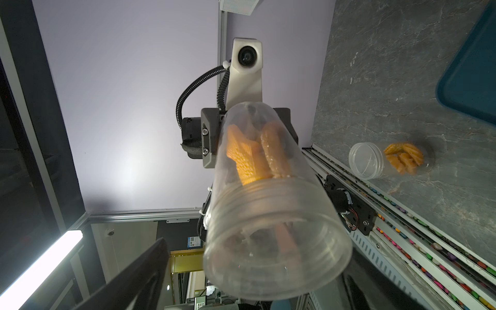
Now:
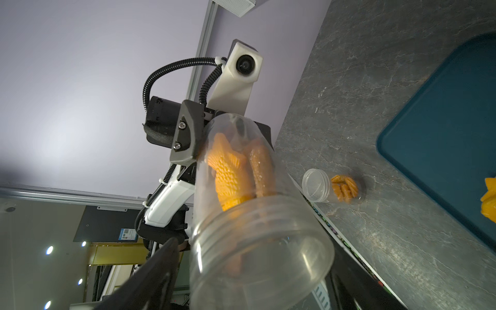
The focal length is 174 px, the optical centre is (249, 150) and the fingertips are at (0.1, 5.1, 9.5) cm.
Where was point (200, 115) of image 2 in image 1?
[215, 117]
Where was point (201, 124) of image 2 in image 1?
[216, 123]
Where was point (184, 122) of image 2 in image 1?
[205, 128]
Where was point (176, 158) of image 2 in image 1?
[206, 162]
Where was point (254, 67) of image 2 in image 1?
[256, 55]
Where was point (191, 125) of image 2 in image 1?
[208, 127]
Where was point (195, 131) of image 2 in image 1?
[210, 130]
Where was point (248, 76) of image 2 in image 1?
[253, 66]
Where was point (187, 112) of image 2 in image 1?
[205, 117]
